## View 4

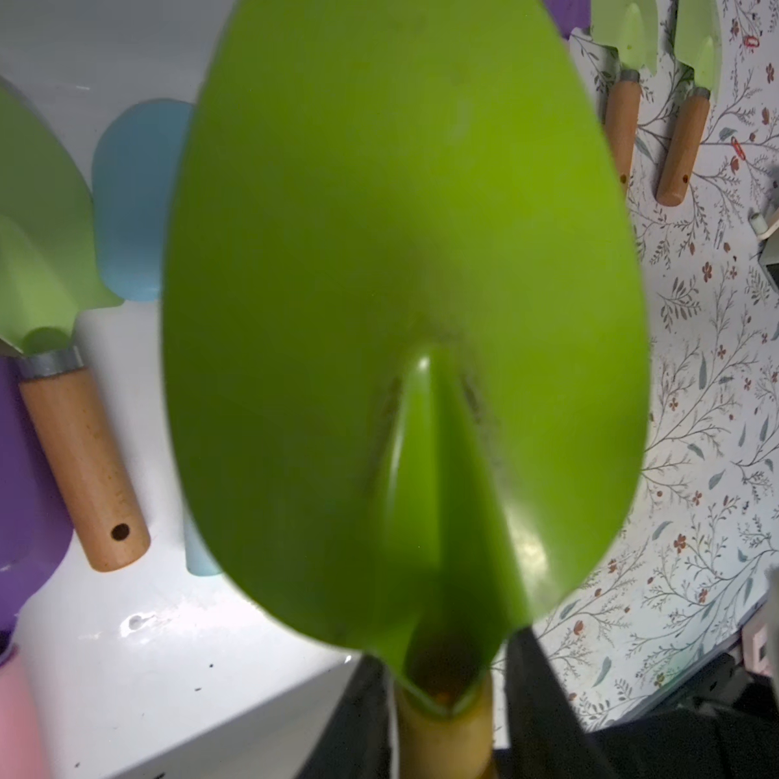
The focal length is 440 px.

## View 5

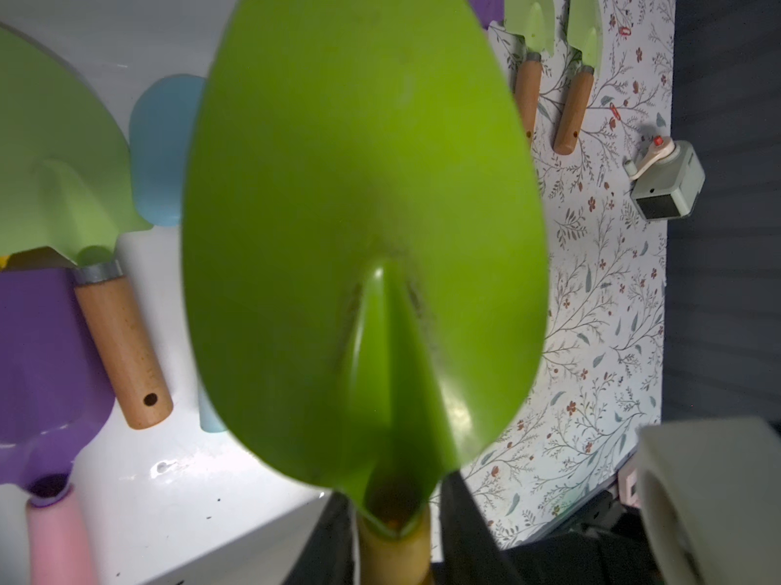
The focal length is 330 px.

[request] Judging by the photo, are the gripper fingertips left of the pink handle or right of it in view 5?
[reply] Right.
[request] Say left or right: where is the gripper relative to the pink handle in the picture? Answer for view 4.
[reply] Right.
